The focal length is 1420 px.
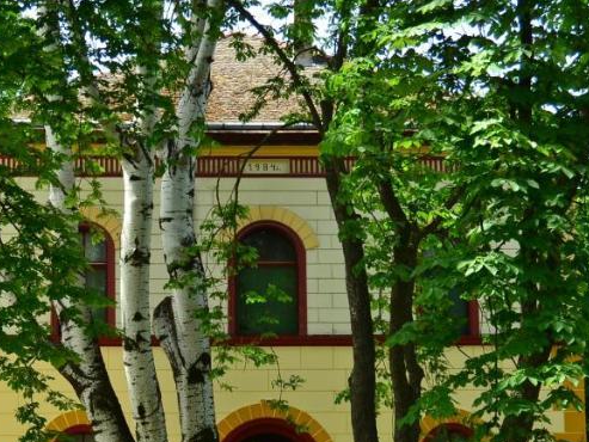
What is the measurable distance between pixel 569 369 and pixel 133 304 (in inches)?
394

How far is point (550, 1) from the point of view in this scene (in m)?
13.1

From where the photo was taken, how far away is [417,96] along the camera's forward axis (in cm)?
1284

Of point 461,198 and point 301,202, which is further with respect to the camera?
point 301,202

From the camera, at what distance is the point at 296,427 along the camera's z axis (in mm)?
25703

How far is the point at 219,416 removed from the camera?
85.1ft

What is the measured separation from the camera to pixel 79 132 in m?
15.4

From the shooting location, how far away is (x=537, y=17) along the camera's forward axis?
13.2 m

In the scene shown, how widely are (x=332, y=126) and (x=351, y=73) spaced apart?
0.75 meters

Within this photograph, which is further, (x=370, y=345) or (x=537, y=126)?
(x=370, y=345)

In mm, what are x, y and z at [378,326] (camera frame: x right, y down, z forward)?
(1146, 1454, 19563)

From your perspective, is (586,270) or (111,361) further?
(111,361)

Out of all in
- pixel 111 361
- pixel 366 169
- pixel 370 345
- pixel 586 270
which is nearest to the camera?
pixel 586 270

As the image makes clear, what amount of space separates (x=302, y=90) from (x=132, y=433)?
25.3 feet

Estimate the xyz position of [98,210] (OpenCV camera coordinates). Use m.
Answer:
(-3.58, -0.18, 25.99)

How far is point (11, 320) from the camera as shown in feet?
41.4

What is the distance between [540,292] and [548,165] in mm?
1132

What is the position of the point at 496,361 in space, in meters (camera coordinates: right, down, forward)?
(1.69, 1.18, 11.95)

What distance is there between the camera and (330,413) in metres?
26.1

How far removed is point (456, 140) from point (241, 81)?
16.8 meters

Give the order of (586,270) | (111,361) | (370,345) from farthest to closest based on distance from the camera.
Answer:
(111,361)
(370,345)
(586,270)

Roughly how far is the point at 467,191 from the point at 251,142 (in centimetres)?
1455

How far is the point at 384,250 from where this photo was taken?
16680 mm
